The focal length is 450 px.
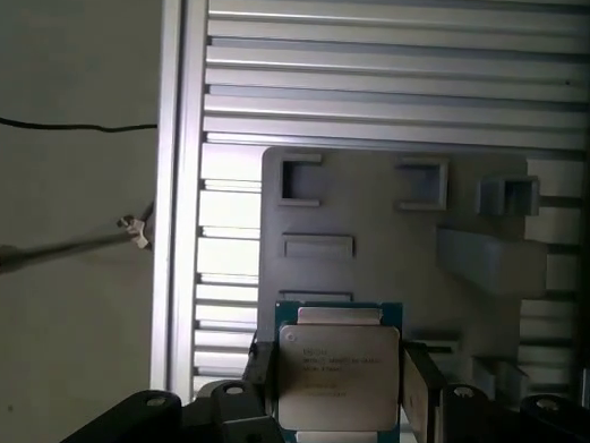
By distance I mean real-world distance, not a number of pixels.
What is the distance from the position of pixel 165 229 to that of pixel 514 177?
0.914 ft

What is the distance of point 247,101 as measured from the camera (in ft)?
1.225

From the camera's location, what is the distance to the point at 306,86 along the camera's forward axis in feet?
1.218

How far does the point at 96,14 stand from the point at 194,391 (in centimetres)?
117.2

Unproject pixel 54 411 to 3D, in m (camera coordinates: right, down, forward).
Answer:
(-0.672, 0.533, 1.253)

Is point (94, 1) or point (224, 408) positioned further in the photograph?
point (94, 1)

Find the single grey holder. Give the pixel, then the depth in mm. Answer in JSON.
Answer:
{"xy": [393, 244], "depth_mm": 367}

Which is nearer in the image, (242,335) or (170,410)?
(170,410)

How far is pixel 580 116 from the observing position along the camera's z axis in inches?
14.30

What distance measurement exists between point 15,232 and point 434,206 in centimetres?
125.2

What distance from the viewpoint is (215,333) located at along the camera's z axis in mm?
382

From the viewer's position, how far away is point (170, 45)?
1.218 feet

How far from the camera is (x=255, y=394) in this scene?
4.54 inches

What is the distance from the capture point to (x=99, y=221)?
1.219 m

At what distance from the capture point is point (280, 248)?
0.364 metres

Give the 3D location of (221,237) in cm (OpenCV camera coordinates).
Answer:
(-6.2, 1.3, 37.9)

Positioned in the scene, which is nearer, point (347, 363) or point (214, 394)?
point (214, 394)

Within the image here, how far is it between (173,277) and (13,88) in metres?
1.146
